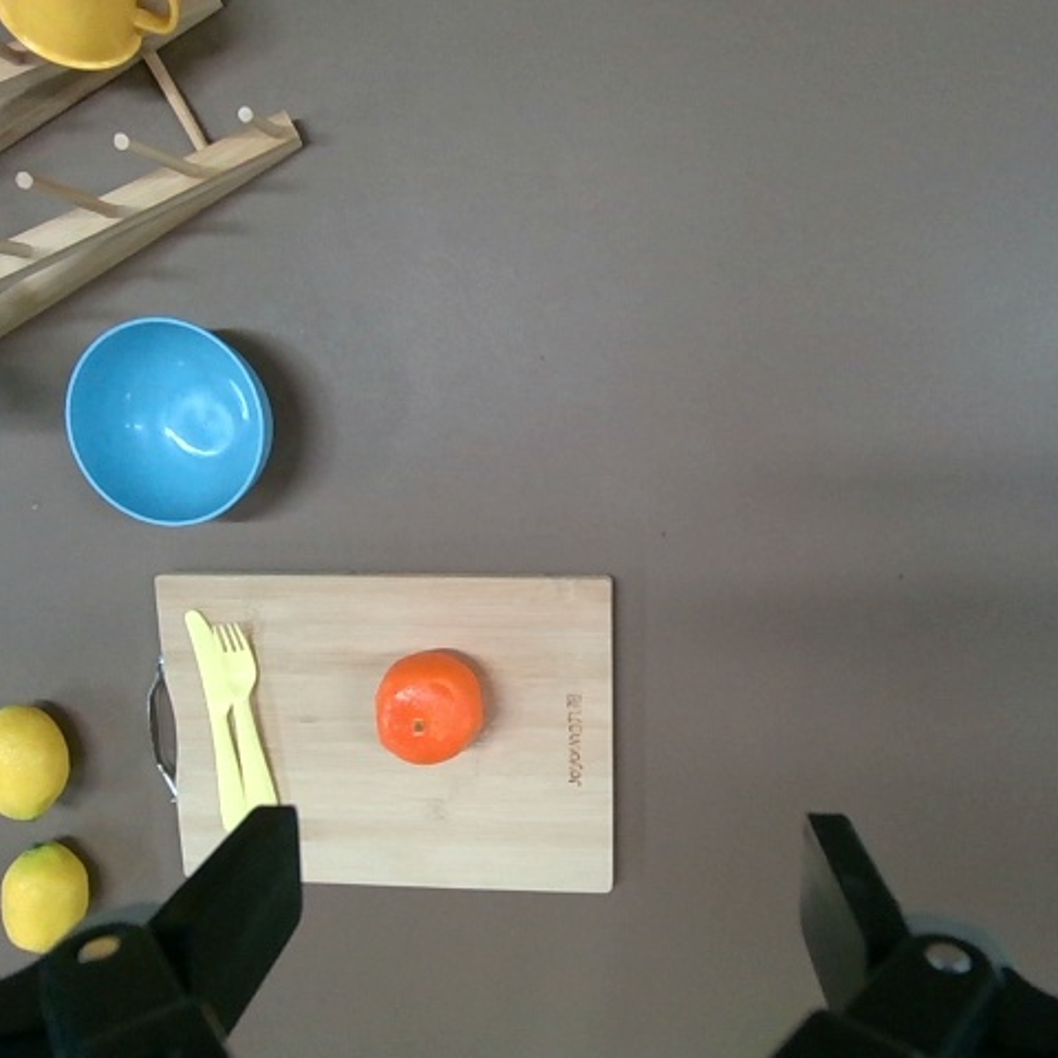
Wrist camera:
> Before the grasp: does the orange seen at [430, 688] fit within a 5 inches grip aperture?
Yep.
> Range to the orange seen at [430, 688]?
22.2 inches.
